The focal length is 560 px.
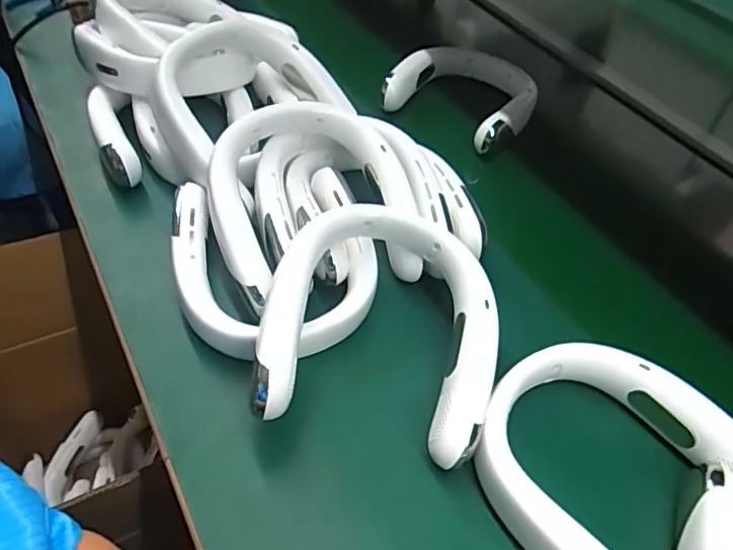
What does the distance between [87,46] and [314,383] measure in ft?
1.586

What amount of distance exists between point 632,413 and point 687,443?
46mm

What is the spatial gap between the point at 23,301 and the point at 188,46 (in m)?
0.508

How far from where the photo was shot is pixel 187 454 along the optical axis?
439 mm

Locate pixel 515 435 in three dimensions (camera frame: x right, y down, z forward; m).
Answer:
(0.130, 0.139, 0.489)

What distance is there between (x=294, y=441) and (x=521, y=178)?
0.475 meters

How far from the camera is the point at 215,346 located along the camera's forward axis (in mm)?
480

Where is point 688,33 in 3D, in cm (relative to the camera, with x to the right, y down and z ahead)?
(105.4, -78.9, 183.9)

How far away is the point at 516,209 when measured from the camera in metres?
0.737

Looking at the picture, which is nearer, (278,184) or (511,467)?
(511,467)

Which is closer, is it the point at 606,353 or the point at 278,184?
the point at 606,353

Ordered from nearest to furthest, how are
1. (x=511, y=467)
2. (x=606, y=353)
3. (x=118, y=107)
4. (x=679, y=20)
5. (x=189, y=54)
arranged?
(x=511, y=467), (x=606, y=353), (x=189, y=54), (x=118, y=107), (x=679, y=20)

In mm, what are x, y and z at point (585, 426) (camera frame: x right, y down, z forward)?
(188, 130, 483)

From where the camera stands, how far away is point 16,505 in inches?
11.28

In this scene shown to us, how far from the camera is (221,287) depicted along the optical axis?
0.586m

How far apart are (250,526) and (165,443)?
0.094 meters

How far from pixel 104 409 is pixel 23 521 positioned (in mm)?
851

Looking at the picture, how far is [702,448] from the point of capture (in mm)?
446

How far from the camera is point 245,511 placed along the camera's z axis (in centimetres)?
41.8

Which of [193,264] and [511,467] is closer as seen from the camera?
[511,467]

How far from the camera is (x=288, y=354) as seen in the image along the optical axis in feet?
1.349

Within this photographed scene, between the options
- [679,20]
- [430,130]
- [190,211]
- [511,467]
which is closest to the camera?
[511,467]

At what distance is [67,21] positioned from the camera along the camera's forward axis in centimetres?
75.2
